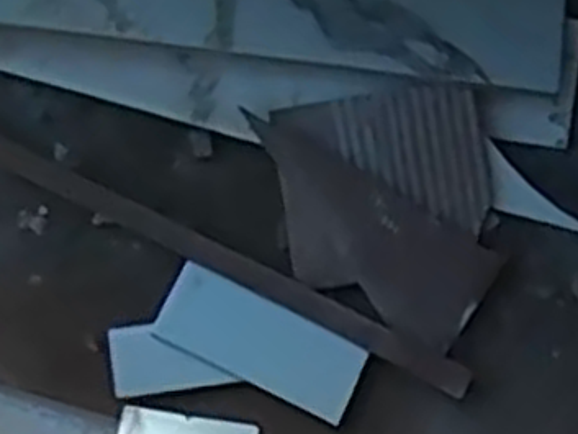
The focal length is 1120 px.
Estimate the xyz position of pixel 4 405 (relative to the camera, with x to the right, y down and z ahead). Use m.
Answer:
(-0.133, 0.088, 0.533)

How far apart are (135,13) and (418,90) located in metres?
0.15

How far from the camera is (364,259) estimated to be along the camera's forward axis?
58.2 cm

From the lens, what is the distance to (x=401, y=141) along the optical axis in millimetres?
587

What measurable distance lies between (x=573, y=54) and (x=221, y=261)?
219 mm

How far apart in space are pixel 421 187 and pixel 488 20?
96 mm

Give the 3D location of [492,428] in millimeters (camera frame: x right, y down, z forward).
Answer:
(105, 110, 573)

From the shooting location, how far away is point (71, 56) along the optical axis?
608 millimetres

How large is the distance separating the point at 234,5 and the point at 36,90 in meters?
0.13

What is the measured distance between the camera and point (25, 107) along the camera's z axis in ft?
2.09

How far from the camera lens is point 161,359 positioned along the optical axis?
0.59 metres

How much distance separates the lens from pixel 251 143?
61.0cm

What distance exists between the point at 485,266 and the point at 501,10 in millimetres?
137

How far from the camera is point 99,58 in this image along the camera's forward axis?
60.5cm

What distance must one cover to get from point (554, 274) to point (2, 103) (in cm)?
31.9

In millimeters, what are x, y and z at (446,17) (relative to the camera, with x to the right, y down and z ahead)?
(83, -106, 587)

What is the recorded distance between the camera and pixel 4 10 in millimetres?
591

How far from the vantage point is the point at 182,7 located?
1.939 feet
